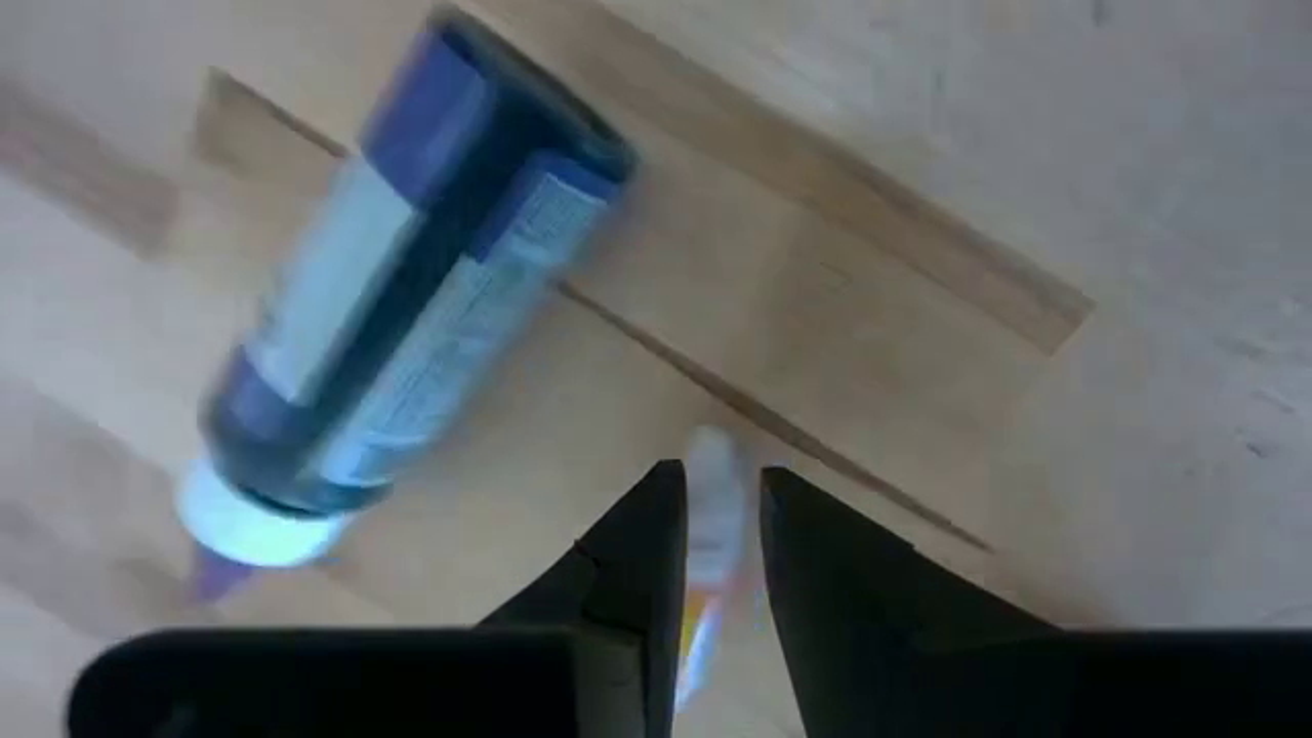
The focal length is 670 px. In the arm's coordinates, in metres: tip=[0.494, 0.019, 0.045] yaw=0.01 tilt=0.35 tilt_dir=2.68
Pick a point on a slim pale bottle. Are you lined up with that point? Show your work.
Slim pale bottle: at (706, 544)
Where the gripper would land: (747, 455)
Error right in the image: about -0.008 m
Error up in the image: about -0.019 m
Image right, in the arm's axes = (cos(yaw), sin(yaw)) = (cos(0.01), sin(0.01)) = (1.000, 0.010)
Image up, in the arm's axes = (-sin(yaw), cos(yaw)) = (-0.010, 1.000)
Move = error right * image right + error up * image up = -0.008 * (1.000, 0.010) + (-0.019) * (-0.010, 1.000) = (-0.008, -0.019) m
New position = tip + move = (0.494, 0.019) + (-0.008, -0.019) = (0.486, 0.000) m
Length of the move = sqrt((-0.008)^2 + (-0.019)^2) = 0.021 m
Lined up (within 0.02 m)? 0.021 >= 0.02, so no
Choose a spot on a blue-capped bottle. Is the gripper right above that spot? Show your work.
Blue-capped bottle: at (400, 308)
Where the gripper would land: (747, 455)
Error right in the image: about -0.042 m
Error up in the image: about 0.031 m
Image right, in the arm's axes = (cos(yaw), sin(yaw)) = (cos(0.01), sin(0.01)) = (1.000, 0.010)
Image up, in the arm's axes = (-sin(yaw), cos(yaw)) = (-0.010, 1.000)
Move = error right * image right + error up * image up = -0.042 * (1.000, 0.010) + 0.031 * (-0.010, 1.000) = (-0.042, 0.031) m
New position = tip + move = (0.494, 0.019) + (-0.042, 0.031) = (0.452, 0.050) m
Length of the move = sqrt((-0.042)^2 + 0.031^2) = 0.052 m
Lined up (within 0.02 m)? 0.052 >= 0.02, so no
